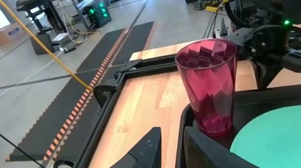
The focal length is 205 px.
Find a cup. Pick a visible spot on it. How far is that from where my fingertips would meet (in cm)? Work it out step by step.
Where the fingertips would meet: at (172, 139), depth: about 11.0 cm
Cup: at (209, 83), depth: about 29.3 cm
Forward = object depth - fingertip depth = 29.3 - 11.0 = 18.3 cm
Right of the fingertips: about 7.1 cm
Down from the fingertips: about -4.9 cm
Straight-line distance = sqrt(forward^2 + right^2 + down^2) = sqrt(18.3^2 + 7.1^2 + (-4.9)^2) = 20.2 cm
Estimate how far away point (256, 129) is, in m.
0.333
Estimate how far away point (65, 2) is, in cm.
412.6
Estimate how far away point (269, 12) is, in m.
0.320
